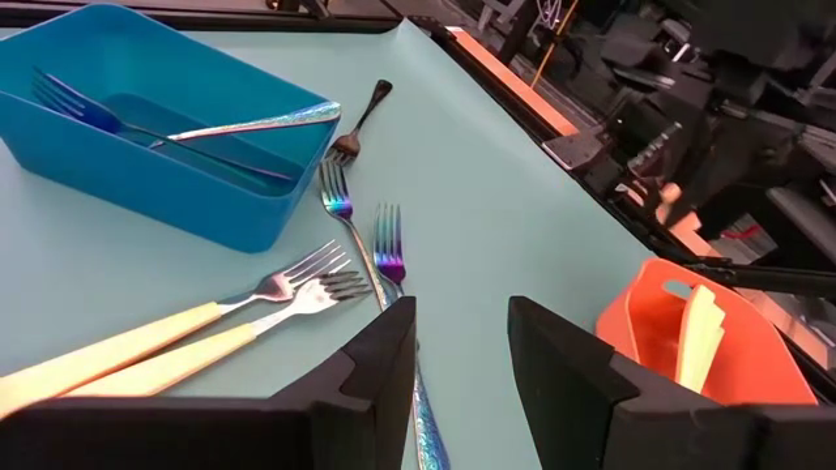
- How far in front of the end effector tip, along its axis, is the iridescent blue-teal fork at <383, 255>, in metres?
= 0.217
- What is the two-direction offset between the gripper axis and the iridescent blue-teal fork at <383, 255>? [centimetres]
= left: 4.1 / down: 7.2
